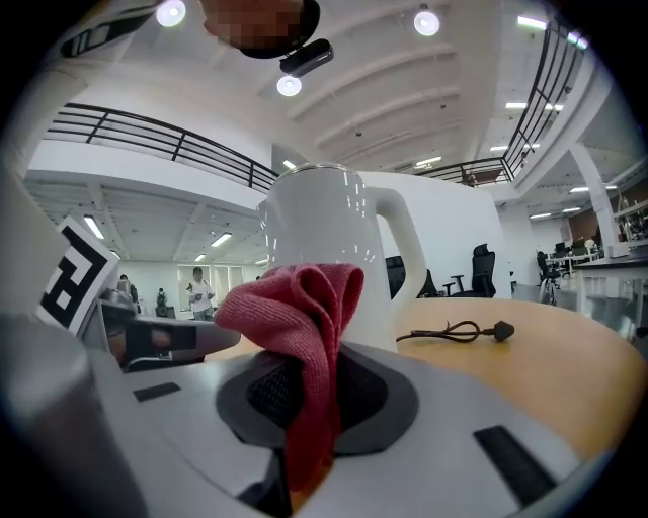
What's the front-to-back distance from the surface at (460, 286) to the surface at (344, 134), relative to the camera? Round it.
About 8 feet.
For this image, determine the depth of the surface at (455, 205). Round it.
About 7 feet.
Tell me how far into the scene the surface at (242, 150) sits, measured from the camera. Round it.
About 10 feet.
